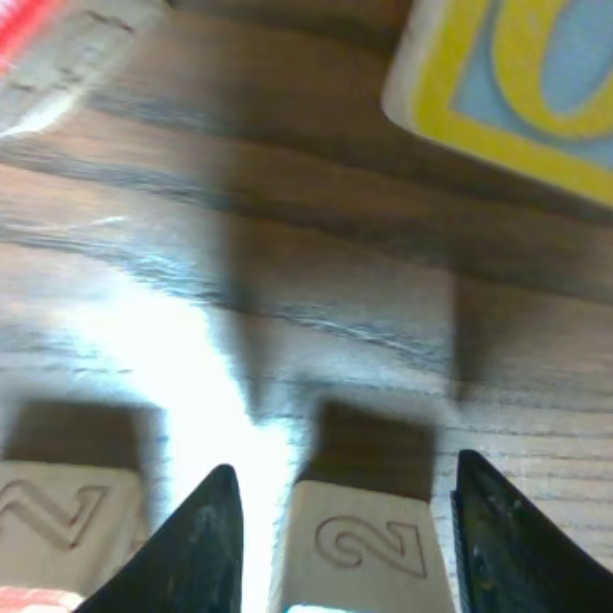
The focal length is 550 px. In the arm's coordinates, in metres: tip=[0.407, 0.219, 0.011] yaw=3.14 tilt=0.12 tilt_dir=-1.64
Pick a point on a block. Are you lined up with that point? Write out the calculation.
Block: pixel (332, 564)
Where the gripper would land: (332, 507)
Error right in the image ≈ 0.000 m
Error up in the image ≈ -0.001 m
Image right, in the arm's axes = (cos(yaw), sin(yaw)) = (cos(3.14), sin(3.14)) = (-1.000, 0.002)
Image up, in the arm's axes = (-sin(yaw), cos(yaw)) = (-0.002, -1.000)
Move = error right × image right + error up × image up = 0.000 × (-1.000, 0.002) + (-0.001) × (-0.002, -1.000) = (0.000, 0.001) m
Target = tip + move = (0.407, 0.219) + (0.000, 0.001) = (0.407, 0.220) m
Length of the move = √(0.000² + 0.001²) = 0.001 m
Lined up (within 0.02 m)? 0.001 < 0.02, so yes
